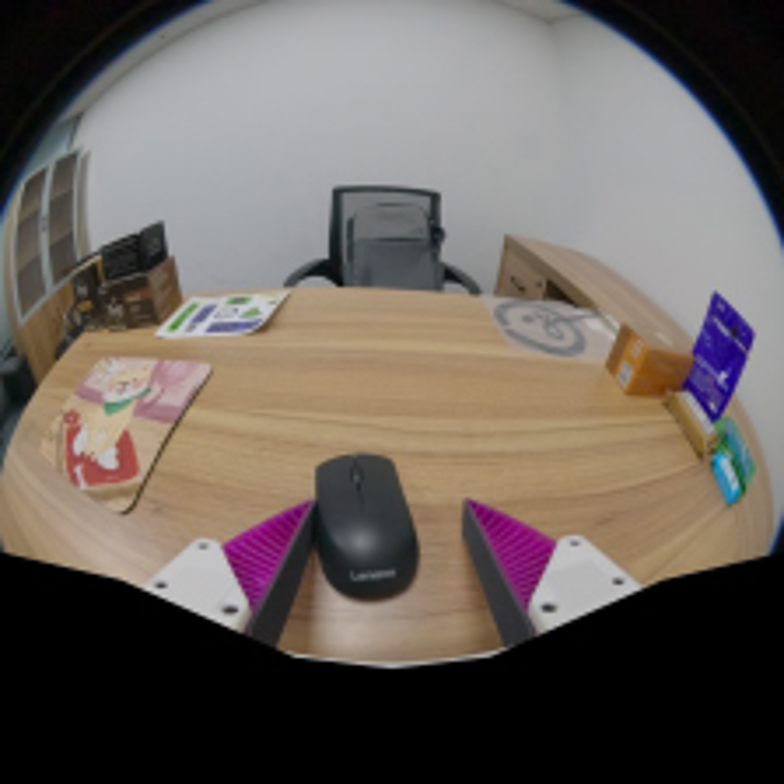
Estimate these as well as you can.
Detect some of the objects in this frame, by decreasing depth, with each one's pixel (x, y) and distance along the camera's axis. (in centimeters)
wooden drawer cabinet: [519, 274]; 99.8 cm
black office chair: [379, 236]; 94.3 cm
white printed paper: [225, 313]; 41.2 cm
black computer mouse: [365, 537]; 14.9 cm

